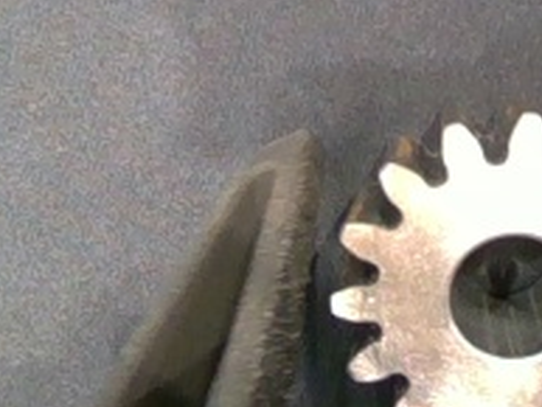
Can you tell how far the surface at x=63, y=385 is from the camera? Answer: The surface at x=63, y=385 has a depth from the camera of 141 mm.
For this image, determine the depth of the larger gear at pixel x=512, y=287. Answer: In camera coordinates, the larger gear at pixel x=512, y=287 has a depth of 113 mm.
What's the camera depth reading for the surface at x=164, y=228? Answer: The estimated depth of the surface at x=164, y=228 from the camera is 133 mm.
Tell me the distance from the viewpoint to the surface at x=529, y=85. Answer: The camera is separated from the surface at x=529, y=85 by 119 mm.
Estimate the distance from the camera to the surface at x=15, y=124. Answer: The photo places the surface at x=15, y=124 at a depth of 134 mm.
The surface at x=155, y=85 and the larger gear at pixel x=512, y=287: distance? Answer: The 3D distance between the surface at x=155, y=85 and the larger gear at pixel x=512, y=287 comes to 55 mm.
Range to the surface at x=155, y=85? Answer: Looking through the camera, the surface at x=155, y=85 is about 129 mm away.
